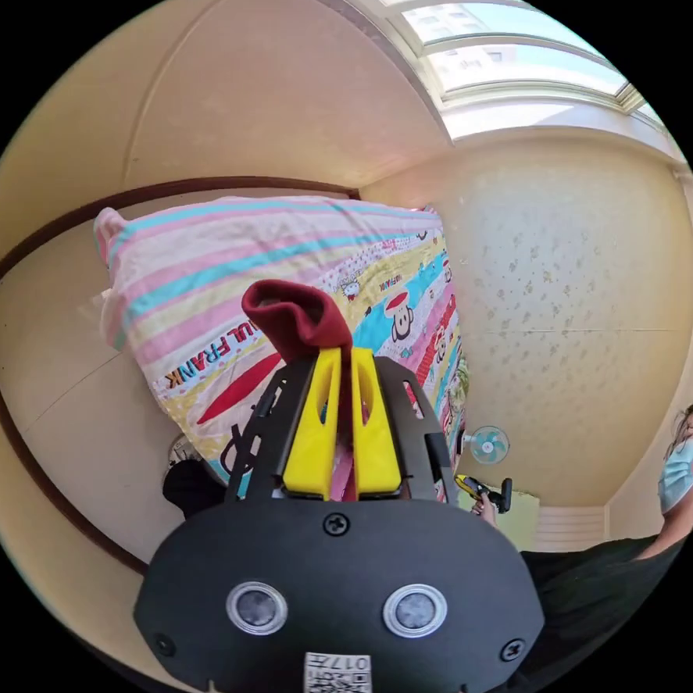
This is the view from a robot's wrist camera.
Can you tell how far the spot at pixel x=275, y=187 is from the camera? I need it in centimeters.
Somewhere near 98.1 centimeters.

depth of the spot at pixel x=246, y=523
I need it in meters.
Looks like 0.043 meters.

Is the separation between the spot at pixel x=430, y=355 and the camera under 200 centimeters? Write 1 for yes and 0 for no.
1

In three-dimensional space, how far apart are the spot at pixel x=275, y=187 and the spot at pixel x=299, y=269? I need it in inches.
The distance is about 38.7 inches.

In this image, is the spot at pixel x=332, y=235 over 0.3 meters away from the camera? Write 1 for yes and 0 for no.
1

